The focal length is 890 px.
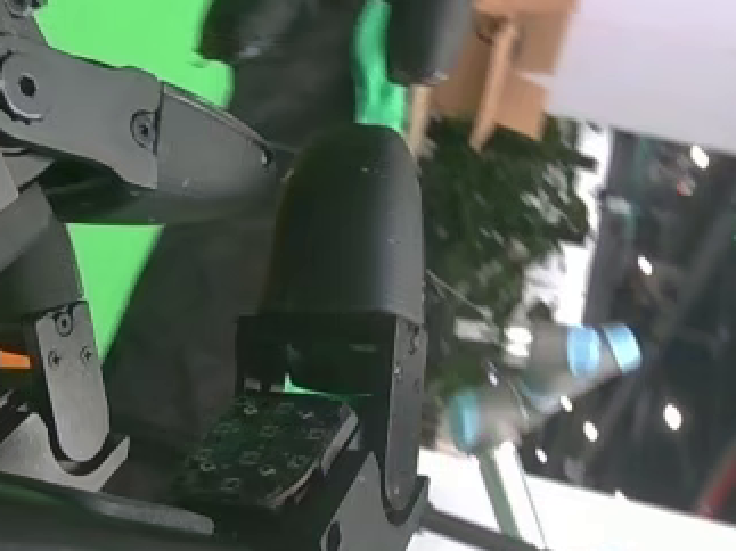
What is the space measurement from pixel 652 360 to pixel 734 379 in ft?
1.422

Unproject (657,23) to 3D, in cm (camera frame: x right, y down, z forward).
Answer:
(75.3, -65.6, 246.1)

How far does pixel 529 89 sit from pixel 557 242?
204.9cm

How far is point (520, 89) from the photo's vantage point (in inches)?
96.48

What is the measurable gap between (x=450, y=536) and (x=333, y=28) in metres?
0.728

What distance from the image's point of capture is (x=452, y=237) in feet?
14.015

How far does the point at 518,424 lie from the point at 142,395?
0.901m

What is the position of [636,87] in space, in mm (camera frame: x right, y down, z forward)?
(755, -527, 2636)

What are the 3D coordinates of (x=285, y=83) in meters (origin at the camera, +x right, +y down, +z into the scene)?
(-0.113, -0.259, 1.224)

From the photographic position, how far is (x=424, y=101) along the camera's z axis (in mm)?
2330

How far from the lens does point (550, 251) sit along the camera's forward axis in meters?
4.421

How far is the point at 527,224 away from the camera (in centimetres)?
433.3

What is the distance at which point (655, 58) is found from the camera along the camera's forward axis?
2.544 metres

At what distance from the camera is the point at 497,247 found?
430.7 cm

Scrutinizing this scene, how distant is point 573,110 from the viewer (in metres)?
2.735

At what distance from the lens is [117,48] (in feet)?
2.034
